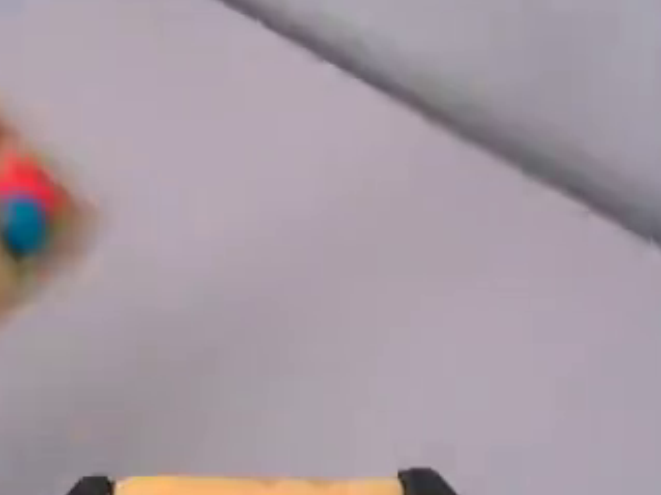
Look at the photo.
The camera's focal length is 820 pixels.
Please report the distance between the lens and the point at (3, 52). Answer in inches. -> 26.2 inches
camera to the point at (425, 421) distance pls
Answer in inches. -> 14.1 inches
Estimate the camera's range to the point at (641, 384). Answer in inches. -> 13.6 inches
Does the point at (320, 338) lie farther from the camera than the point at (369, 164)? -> no
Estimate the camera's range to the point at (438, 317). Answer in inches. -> 15.4 inches
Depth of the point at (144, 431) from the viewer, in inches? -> 15.5 inches
